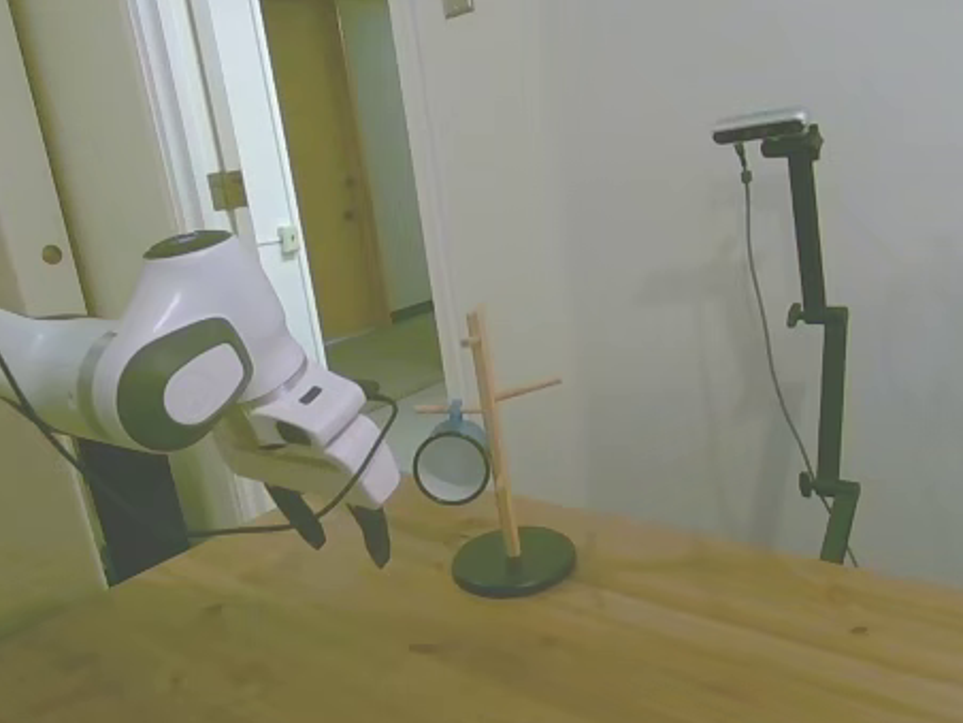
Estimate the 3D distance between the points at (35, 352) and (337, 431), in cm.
23.3
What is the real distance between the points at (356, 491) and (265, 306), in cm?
17.6
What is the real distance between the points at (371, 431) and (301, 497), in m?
0.165
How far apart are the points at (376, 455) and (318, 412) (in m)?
0.062
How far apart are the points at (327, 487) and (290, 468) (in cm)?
4.1
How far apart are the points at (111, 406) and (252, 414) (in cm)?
12.4
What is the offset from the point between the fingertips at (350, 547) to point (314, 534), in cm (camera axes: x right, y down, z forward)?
-3.9, -1.0, 1.2
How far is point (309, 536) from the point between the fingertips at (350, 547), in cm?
4.3
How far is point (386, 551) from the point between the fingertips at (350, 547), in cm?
4.9
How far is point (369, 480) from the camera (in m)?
0.696
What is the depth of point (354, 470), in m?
0.687
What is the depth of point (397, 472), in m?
0.723
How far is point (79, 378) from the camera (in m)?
0.601
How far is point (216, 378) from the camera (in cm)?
61.3
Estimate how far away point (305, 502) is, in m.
0.827
